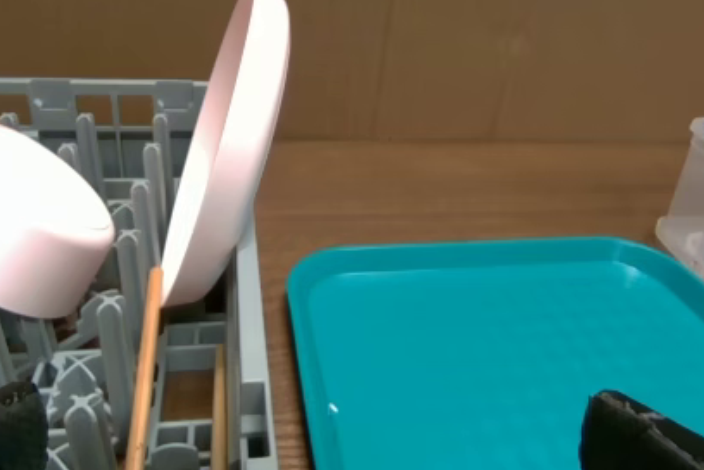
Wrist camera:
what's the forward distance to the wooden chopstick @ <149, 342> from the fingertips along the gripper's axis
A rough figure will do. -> 14 cm
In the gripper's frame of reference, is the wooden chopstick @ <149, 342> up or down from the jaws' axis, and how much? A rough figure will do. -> down by 9 cm
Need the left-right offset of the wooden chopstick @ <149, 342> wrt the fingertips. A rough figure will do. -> left by 8 cm
